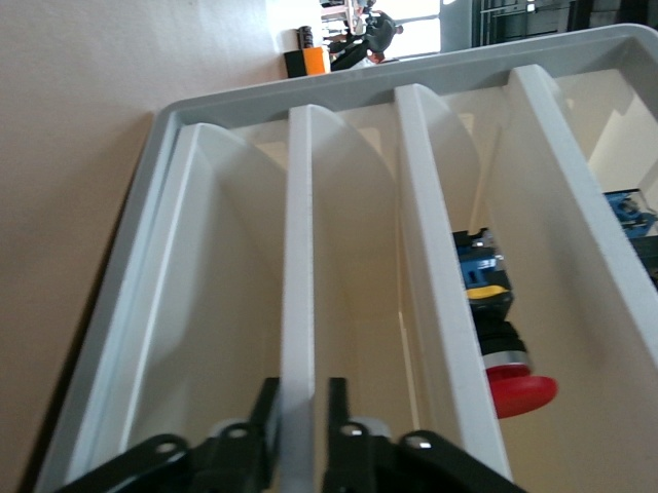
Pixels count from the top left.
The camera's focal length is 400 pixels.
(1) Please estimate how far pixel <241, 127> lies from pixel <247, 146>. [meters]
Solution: 0.013 meters or so.
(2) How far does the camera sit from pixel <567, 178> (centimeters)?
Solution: It's about 17.6 centimeters away.
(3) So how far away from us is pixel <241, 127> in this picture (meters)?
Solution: That's 0.248 meters.
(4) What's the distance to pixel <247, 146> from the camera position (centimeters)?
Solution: I'd estimate 24.6 centimeters.
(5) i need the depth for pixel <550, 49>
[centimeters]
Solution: 22.3 centimeters.
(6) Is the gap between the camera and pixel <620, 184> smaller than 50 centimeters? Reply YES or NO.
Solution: YES
